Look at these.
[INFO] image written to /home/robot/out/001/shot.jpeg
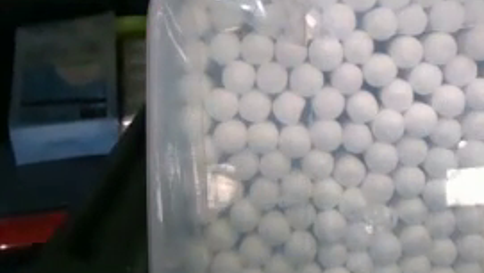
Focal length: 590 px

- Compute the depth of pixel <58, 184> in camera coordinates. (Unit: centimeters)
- 71.6 centimetres
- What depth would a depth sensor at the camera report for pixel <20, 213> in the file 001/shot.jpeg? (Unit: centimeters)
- 70.3 centimetres
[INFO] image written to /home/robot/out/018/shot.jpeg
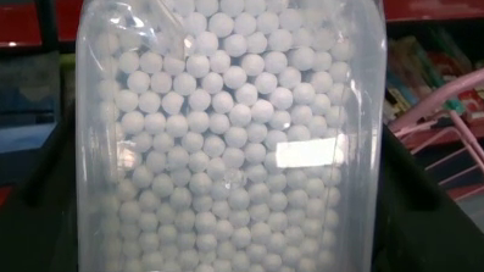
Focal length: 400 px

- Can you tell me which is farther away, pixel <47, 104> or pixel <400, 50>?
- pixel <400, 50>
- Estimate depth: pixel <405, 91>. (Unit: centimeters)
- 94.8 centimetres
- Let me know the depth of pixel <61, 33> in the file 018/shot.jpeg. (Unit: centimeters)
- 33.9 centimetres
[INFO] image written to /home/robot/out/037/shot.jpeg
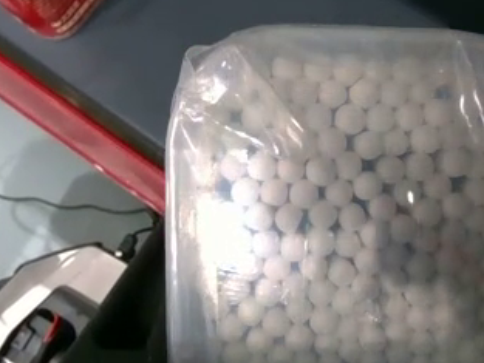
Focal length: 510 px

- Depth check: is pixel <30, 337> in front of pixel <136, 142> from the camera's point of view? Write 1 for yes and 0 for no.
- 0
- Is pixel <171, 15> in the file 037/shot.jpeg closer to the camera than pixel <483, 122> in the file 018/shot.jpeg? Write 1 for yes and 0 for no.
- 1
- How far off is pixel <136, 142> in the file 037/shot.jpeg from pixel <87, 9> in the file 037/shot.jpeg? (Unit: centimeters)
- 7.2 centimetres
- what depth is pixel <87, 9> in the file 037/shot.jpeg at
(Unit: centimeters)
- 27.4 centimetres
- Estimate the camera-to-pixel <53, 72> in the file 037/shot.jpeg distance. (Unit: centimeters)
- 27.6 centimetres
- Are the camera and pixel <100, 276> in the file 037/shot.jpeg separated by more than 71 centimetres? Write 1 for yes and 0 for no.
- 1
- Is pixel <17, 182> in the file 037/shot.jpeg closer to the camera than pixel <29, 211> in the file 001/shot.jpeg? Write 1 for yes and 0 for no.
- 0
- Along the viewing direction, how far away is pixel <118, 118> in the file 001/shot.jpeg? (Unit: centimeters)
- 70.9 centimetres
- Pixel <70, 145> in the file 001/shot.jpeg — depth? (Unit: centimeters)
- 71.3 centimetres
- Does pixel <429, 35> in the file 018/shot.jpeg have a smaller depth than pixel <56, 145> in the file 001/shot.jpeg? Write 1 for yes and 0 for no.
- 0
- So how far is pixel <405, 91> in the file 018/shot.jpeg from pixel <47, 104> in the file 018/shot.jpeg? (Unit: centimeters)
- 76.0 centimetres
